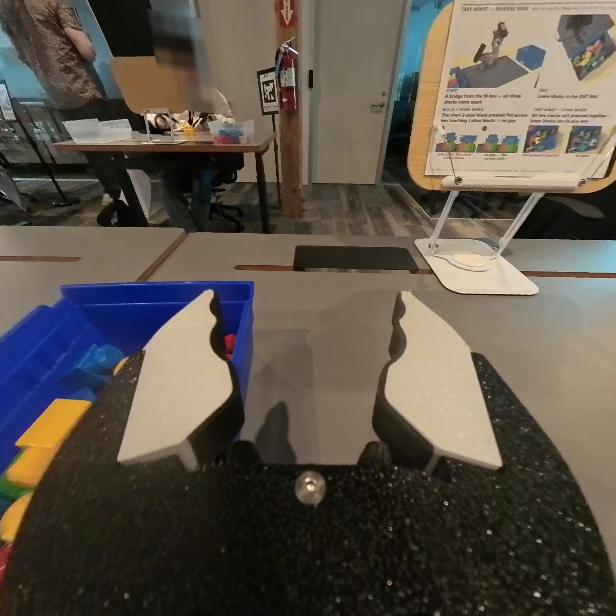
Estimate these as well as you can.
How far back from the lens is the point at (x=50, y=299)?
42.4 cm.
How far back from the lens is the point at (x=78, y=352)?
29.2 cm.
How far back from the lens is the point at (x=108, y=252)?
54.7 cm.
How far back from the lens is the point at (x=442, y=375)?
7.9 cm.
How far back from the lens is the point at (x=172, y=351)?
8.6 cm.
